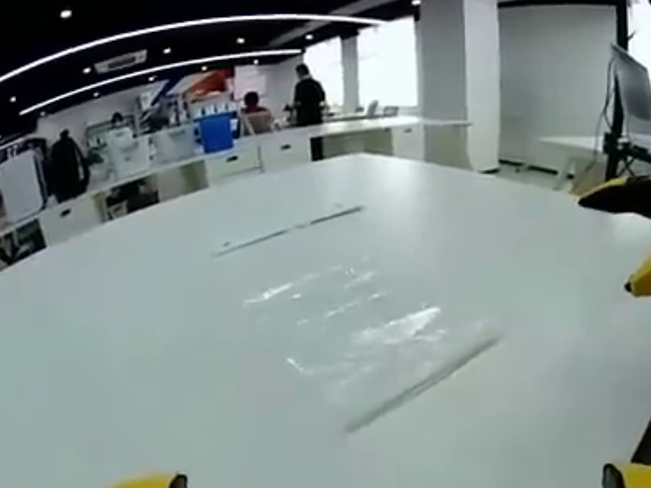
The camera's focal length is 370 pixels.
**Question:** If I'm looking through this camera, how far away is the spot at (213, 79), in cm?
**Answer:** About 653.5 cm.

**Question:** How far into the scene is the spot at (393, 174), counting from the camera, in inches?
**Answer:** Approximately 40.2 in.

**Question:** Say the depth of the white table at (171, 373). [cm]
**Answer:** About 31.6 cm from the camera.

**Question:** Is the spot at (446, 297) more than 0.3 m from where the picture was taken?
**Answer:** yes

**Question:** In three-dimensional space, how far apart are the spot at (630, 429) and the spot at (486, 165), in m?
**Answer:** I'd say 4.790 m.

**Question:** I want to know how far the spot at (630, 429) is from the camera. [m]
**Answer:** It's roughly 0.172 m from the lens.

